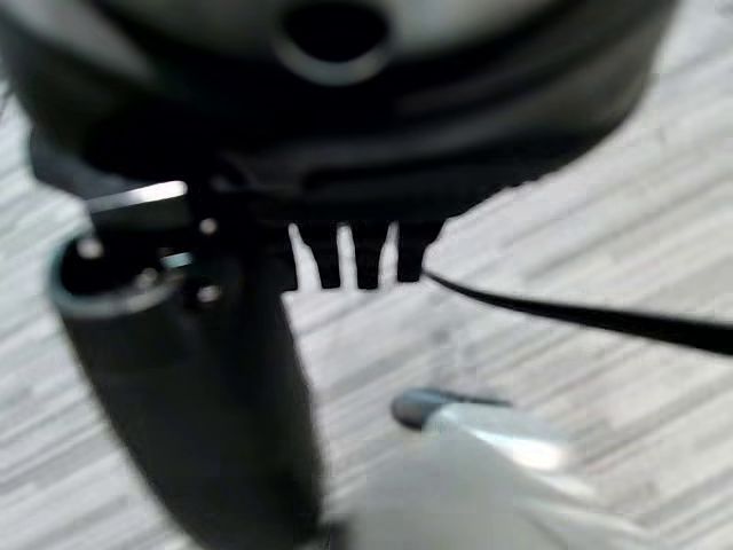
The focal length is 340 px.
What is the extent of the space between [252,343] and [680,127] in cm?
84.3

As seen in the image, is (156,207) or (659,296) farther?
(659,296)

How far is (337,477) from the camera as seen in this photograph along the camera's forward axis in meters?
0.55

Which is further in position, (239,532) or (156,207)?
(239,532)

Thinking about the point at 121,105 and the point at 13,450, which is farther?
the point at 13,450

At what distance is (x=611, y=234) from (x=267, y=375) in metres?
0.69

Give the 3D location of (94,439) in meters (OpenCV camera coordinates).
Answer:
(-0.516, 0.289, 0.648)

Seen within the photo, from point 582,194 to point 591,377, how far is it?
1.027 feet

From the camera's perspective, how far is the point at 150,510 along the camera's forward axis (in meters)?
0.60

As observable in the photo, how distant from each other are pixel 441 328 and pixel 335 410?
0.23 metres

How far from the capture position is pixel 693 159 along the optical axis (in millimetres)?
592

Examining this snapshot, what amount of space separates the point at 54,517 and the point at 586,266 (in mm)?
1071

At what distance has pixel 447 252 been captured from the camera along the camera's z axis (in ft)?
2.02

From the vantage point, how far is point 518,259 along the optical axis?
59.7 cm

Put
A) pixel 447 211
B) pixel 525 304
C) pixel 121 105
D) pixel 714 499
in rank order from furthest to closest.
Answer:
1. pixel 714 499
2. pixel 525 304
3. pixel 447 211
4. pixel 121 105

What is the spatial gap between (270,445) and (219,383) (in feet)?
0.07

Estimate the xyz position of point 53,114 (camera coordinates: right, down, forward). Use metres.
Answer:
(-0.043, -0.023, 0.046)

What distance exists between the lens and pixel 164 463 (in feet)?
0.22

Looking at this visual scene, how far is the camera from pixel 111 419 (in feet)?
0.20

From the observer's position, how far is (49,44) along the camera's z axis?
0.04 m

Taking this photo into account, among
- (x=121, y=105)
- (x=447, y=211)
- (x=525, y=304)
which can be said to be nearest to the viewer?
(x=121, y=105)

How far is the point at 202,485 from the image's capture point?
7.0 centimetres

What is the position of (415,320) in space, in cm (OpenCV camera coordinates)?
(8.4, 5.8, 59.3)
